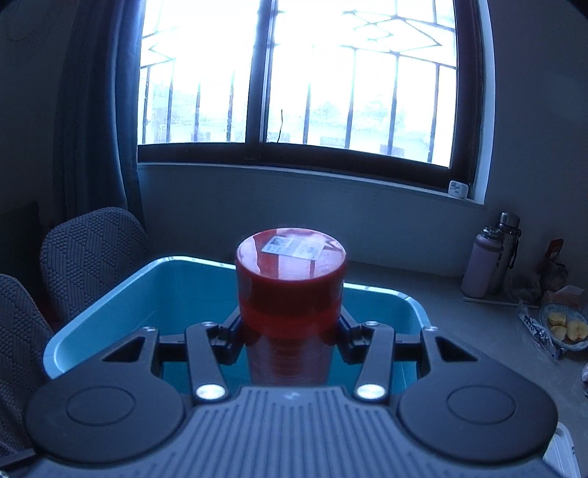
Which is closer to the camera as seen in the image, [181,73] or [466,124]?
[466,124]

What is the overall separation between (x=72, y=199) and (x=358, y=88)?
1079 millimetres

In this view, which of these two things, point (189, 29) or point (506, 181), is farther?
point (189, 29)

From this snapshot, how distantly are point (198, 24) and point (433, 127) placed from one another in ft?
3.236

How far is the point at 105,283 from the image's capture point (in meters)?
0.631

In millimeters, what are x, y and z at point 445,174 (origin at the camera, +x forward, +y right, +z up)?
(785, 504, 243)

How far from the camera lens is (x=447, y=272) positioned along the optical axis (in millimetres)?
742

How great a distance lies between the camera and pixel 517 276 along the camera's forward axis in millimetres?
642

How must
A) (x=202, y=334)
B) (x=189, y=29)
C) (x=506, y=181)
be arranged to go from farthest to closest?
(x=189, y=29)
(x=506, y=181)
(x=202, y=334)

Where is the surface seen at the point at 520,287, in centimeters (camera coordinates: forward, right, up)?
(60.7, 68.6, -12.2)

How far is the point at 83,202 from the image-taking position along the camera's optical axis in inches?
29.47

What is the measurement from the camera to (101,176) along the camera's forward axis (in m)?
0.757

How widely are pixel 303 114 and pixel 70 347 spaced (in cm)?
90.4

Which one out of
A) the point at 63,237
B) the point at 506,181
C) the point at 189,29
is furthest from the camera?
the point at 189,29

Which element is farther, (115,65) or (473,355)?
(115,65)

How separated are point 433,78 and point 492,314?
30.10 inches

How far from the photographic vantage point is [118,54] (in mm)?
620

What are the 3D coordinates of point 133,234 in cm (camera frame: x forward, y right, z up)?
(75.9, -50.4, 4.1)

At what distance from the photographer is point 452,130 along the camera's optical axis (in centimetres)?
75.0

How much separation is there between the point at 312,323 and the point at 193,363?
1.78 inches

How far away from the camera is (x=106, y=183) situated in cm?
76.8

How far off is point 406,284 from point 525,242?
441 millimetres

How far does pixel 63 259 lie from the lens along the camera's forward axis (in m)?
0.509
